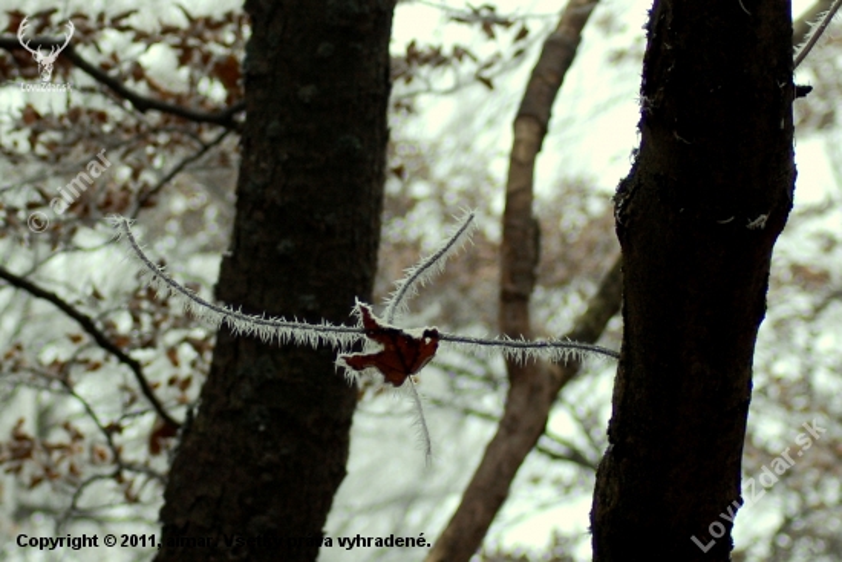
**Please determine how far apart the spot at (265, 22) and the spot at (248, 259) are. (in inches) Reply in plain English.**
Taking depth into account, the spot at (265, 22) and the spot at (248, 259) are 7.4 in apart.

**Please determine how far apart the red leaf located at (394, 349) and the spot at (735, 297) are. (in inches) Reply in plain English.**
Taking depth into account, the red leaf located at (394, 349) and the spot at (735, 297) are 7.2 in apart.

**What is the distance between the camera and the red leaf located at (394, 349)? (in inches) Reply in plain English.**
The red leaf located at (394, 349) appears at a camera distance of 26.0 in.

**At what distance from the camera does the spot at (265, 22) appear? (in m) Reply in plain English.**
The camera is separated from the spot at (265, 22) by 0.951 m.

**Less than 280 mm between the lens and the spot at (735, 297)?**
No

